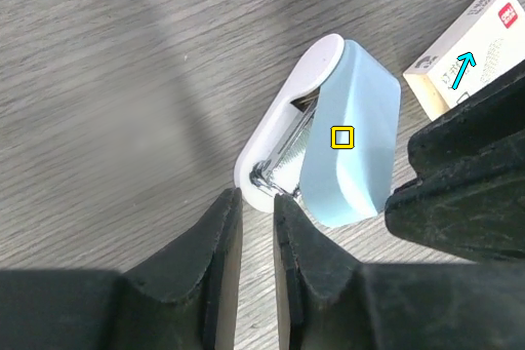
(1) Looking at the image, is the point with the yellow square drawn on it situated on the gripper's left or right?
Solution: right
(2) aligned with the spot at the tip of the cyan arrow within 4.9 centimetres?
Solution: no
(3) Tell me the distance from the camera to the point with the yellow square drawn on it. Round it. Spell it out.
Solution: twelve centimetres
